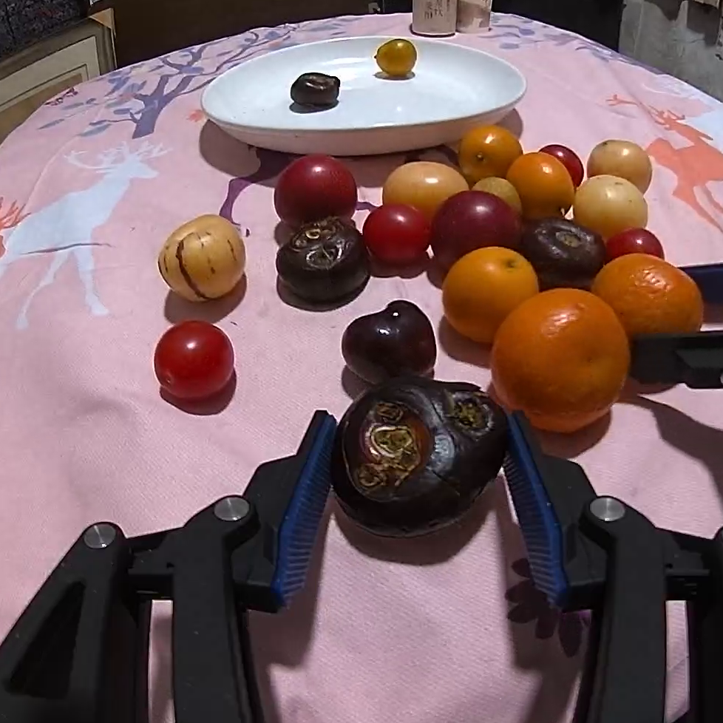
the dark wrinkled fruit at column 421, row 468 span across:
4 cm
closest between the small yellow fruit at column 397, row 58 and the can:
the small yellow fruit
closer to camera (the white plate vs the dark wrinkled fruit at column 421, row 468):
the dark wrinkled fruit
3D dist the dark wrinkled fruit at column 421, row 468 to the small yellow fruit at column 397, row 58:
38 cm
